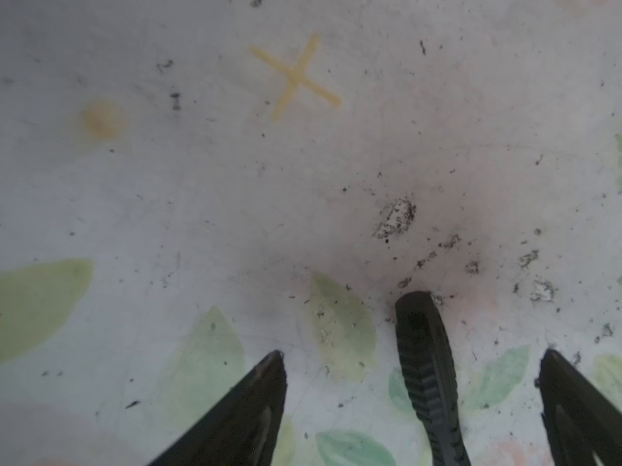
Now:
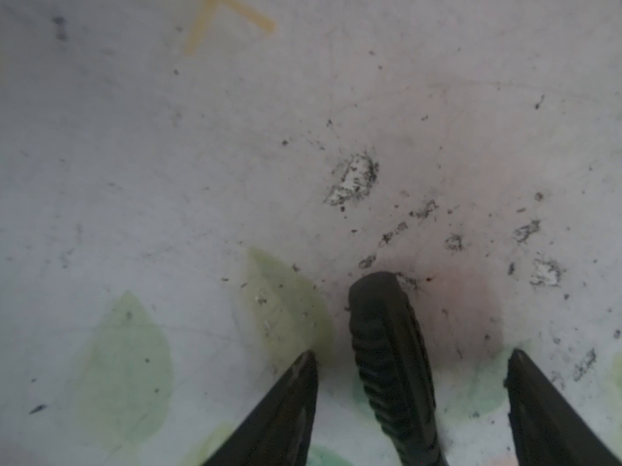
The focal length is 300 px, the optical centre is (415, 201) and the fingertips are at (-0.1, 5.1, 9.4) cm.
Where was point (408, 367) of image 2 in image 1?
[441, 366]
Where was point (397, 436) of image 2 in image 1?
[430, 420]
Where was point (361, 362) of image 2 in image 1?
[404, 362]
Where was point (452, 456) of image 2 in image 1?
[466, 440]
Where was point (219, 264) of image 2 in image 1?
[288, 285]
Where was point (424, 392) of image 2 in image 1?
[450, 386]
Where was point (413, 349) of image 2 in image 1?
[444, 353]
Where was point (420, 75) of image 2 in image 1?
[450, 139]
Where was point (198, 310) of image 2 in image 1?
[269, 321]
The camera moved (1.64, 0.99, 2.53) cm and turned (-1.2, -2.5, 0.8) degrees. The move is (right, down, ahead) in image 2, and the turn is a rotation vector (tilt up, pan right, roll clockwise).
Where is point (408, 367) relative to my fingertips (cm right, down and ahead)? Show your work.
In image 1: (441, 366)
Lens distortion: small
Corrected for the turn = (441, 366) rotated by (1.2, 2.5, -0.8) degrees = (456, 358)
Disparity in x = 456 - 408 = 48 px
Pixels from centre = 456 - 415 = 41 px
Depth = (focal length * move right - pixels from centre * move ahead) / disparity = (300 * 1.64 - 41 * 2.53) / 48 = (492 - 103.73) / 48 = 388.27 / 48 = 8.1 cm
Right of the camera ≈ -0.2 cm
Down from the camera ≈ 4.2 cm
From the fingertips = (right, down, depth) - fingertips = (-0.2, 4.2, 8.1) - (-0.1, 5.1, 9.4) = (-0.1, -0.9, -1.3) cm
Would the fingertips close on that exact spot? maybe
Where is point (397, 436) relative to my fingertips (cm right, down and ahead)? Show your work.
In image 1: (430, 420)
Lens distortion: small
Corrected for the turn = (430, 420) rotated by (1.2, 2.5, -0.8) degrees = (446, 411)
Disparity in x = 446 - 397 = 49 px
Pixels from centre = 446 - 415 = 31 px
Depth = (focal length * move right - pixels from centre * move ahead) / disparity = (300 * 1.64 - 31 * 2.53) / 49 = (492 - 78.43) / 49 = 413.57 / 49 = 8.4 cm
Right of the camera ≈ -0.5 cm
Down from the camera ≈ 6.2 cm
From the fingertips = (right, down, depth) - fingertips = (-0.5, 6.2, 8.4) - (-0.1, 5.1, 9.4) = (-0.4, 1.1, -1.0) cm
Would the fingertips close on that exact spot? yes
